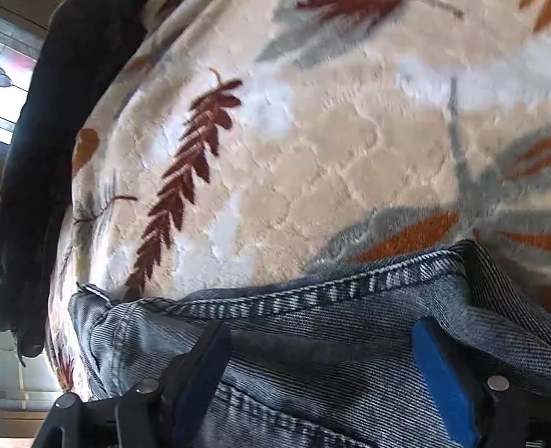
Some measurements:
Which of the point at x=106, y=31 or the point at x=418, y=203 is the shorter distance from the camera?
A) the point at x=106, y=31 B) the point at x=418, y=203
B) the point at x=418, y=203
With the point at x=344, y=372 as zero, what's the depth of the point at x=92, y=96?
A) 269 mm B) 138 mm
A) 269 mm
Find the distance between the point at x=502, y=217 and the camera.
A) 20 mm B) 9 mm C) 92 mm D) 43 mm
C) 92 mm
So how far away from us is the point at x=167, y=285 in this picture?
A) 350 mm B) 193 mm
B) 193 mm
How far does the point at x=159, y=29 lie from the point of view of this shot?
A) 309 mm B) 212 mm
A) 309 mm
